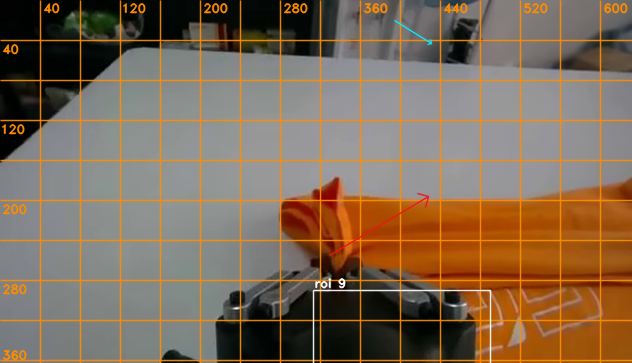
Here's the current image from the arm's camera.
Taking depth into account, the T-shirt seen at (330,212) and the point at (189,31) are 165.6 centimeters apart.
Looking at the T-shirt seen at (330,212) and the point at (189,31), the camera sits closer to the T-shirt seen at (330,212).
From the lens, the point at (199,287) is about 20.8 centimeters away.
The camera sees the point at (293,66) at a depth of 53.7 centimeters.
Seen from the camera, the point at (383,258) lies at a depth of 25.6 centimeters.
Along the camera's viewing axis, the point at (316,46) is 166.2 centimeters out.
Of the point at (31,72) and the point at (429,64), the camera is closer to the point at (429,64).
